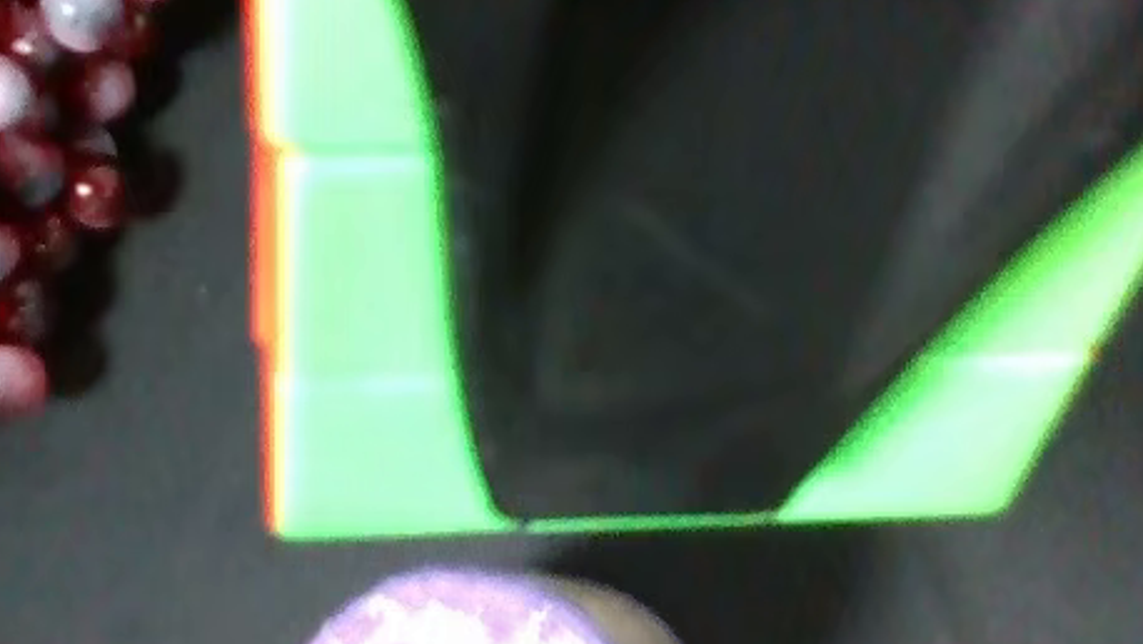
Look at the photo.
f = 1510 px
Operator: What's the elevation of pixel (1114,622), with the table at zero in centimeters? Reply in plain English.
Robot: Its height is 0.0 cm.
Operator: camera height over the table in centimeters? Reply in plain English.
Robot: It's 35.3 cm up.
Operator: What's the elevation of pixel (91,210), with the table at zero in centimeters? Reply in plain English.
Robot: It's 2.0 cm up.
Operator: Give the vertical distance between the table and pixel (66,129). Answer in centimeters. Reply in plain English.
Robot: It's 2.4 cm up.
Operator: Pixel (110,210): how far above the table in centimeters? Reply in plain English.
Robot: It's 1.8 cm up.
